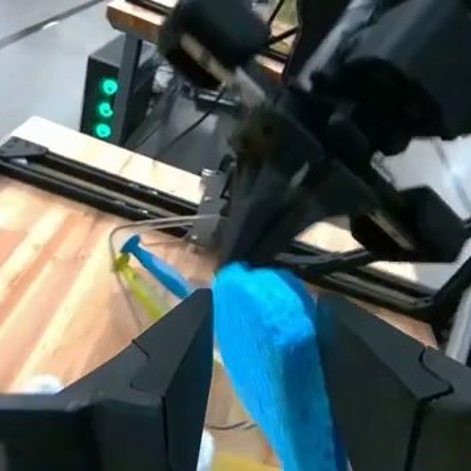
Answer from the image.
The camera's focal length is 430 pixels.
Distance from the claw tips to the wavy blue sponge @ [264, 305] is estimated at 0.7 cm.
